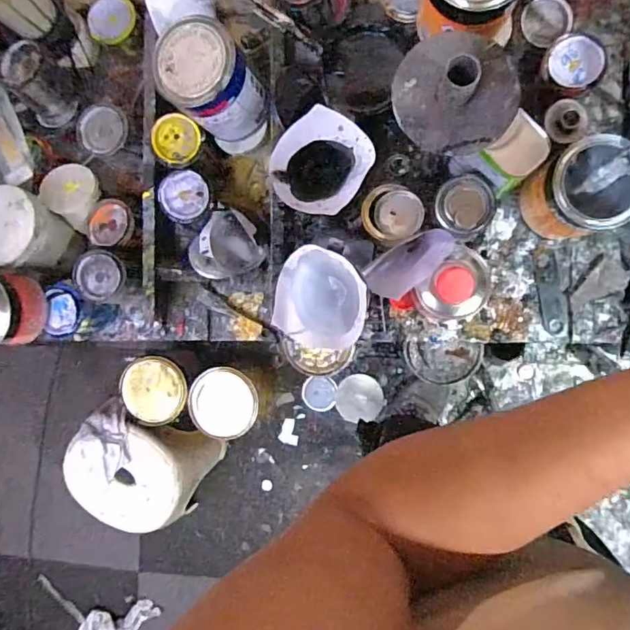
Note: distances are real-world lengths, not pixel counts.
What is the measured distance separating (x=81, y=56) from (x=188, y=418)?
30.32 inches

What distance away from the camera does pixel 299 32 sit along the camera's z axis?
2.079 ft

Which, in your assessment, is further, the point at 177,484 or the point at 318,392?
the point at 318,392

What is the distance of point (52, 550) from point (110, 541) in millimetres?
142

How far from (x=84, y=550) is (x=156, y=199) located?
44.34 inches

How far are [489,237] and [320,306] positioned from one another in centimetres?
28.3

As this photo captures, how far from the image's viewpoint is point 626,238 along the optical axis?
3.047 feet

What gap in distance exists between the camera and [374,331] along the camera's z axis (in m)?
0.759

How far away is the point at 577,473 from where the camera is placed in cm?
28.3

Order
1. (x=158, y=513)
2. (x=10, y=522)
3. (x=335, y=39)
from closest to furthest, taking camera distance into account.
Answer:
1. (x=335, y=39)
2. (x=158, y=513)
3. (x=10, y=522)

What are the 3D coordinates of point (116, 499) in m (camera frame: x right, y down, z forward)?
(-0.456, 0.423, 1.176)

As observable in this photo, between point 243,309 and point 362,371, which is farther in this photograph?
point 362,371

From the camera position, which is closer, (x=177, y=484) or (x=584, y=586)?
(x=584, y=586)

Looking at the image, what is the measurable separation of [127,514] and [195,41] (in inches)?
40.06

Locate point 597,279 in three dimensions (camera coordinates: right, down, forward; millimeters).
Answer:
(396, -50, 697)

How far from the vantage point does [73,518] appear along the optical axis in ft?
4.473

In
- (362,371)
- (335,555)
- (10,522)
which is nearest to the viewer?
(335,555)

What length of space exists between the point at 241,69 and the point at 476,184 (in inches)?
12.15

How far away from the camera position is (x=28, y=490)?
5.043ft

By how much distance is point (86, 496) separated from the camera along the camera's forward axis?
1.157 meters

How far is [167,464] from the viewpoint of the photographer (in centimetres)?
116.0

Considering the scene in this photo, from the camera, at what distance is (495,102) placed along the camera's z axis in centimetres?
44.4

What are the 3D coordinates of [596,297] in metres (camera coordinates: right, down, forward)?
(0.397, -0.025, 0.703)
